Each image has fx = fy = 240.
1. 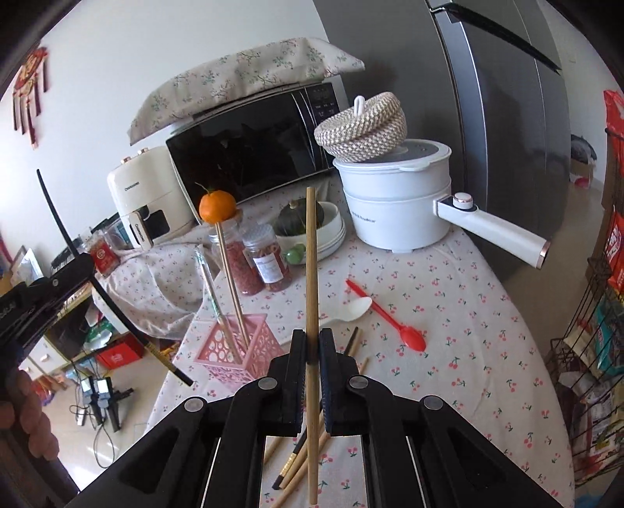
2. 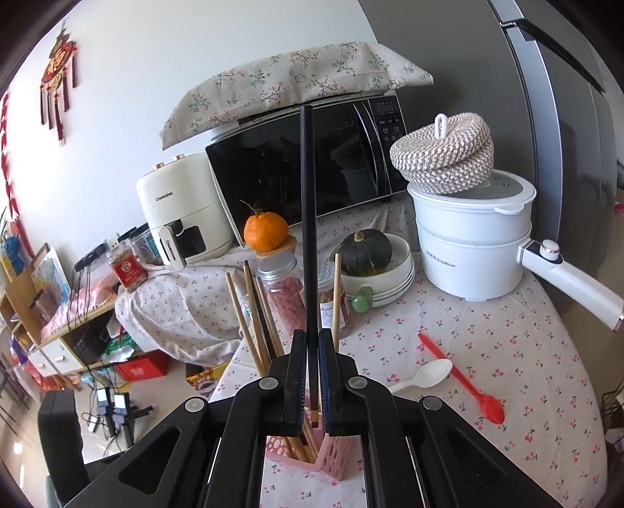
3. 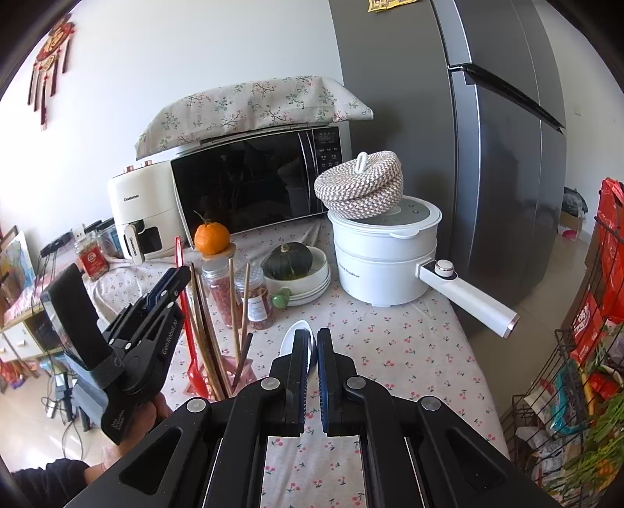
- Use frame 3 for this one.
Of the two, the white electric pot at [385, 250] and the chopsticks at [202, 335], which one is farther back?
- the white electric pot
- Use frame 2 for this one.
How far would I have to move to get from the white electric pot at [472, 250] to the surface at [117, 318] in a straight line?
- 93.3 centimetres
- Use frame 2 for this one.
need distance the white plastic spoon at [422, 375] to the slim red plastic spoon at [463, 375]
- 6.0 centimetres
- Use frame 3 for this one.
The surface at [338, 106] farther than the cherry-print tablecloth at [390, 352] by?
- 11.1 centimetres
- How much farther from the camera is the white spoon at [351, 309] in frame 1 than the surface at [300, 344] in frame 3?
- 28.0 centimetres
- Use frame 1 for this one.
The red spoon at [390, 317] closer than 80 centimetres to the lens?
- yes
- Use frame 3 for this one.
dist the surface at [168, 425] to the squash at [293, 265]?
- 46.5 centimetres
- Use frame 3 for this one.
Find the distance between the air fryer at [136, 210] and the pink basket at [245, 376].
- 58.9 centimetres
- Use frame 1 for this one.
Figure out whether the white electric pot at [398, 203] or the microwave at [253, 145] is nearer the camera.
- the white electric pot
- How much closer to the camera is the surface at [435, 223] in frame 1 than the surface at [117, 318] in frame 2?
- 18.3 centimetres
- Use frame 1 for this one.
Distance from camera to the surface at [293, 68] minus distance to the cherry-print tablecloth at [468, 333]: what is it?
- 14.4 centimetres
